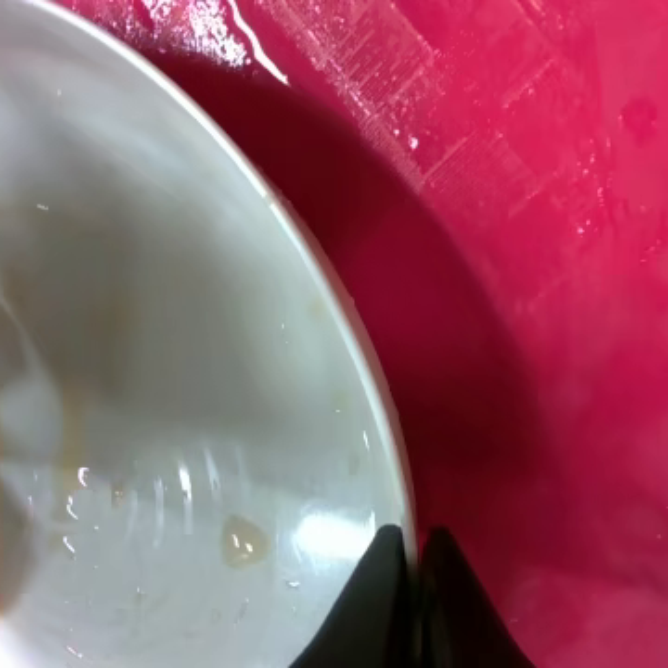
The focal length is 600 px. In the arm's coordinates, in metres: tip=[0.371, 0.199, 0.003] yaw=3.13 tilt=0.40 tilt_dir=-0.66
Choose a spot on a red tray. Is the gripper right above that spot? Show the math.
Red tray: pixel (652, 201)
Where the gripper would land: (432, 521)
Offset right in the picture ≈ 0.031 m
Offset up in the picture ≈ 0.054 m
Picture right, in the arm's axes = (cos(yaw), sin(yaw)) = (cos(3.13), sin(3.13)) = (-1.000, 0.012)
Picture up, in the arm's axes = (-sin(yaw), cos(yaw)) = (-0.012, -1.000)
Move = offset right * picture right + offset up * picture up = 0.031 * (-1.000, 0.012) + 0.054 * (-0.012, -1.000) = (-0.032, -0.054) m
Target = tip + move = (0.371, 0.199) + (-0.032, -0.054) = (0.339, 0.145) m
Distance to move = sqrt((-0.032)^2 + (-0.054)^2) = 0.063 m
Lined up (within 0.02 m)? 0.063 >= 0.02, so no
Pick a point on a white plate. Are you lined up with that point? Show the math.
White plate: pixel (193, 416)
Where the gripper would land: (432, 521)
Offset right in the picture ≈ -0.045 m
Offset up in the picture ≈ 0.015 m
Picture right, in the arm's axes = (cos(yaw), sin(yaw)) = (cos(3.13), sin(3.13)) = (-1.000, 0.012)
Picture up, in the arm's axes = (-sin(yaw), cos(yaw)) = (-0.012, -1.000)
Move = offset right * picture right + offset up * picture up = -0.045 * (-1.000, 0.012) + 0.015 * (-0.012, -1.000) = (0.045, -0.016) m
Target = tip + move = (0.371, 0.199) + (0.045, -0.016) = (0.416, 0.183) m
Distance to move = sqrt(0.045^2 + (-0.016)^2) = 0.048 m
Lined up (within 0.02 m)? 0.048 >= 0.02, so no
